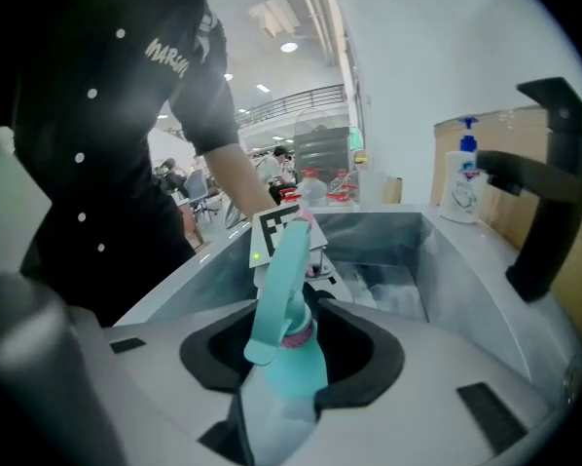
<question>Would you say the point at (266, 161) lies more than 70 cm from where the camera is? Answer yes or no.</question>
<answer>yes</answer>
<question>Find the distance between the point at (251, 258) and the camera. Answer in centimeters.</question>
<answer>About 17.0 cm from the camera.</answer>
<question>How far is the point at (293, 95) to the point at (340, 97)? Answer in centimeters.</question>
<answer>Around 167.2 cm, point to point.</answer>
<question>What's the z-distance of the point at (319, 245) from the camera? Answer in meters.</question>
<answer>It's roughly 0.165 m from the lens.</answer>
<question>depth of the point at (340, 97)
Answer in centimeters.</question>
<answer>It's about 375.4 cm away.</answer>
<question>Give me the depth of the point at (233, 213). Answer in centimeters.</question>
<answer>It's about 177.7 cm away.</answer>
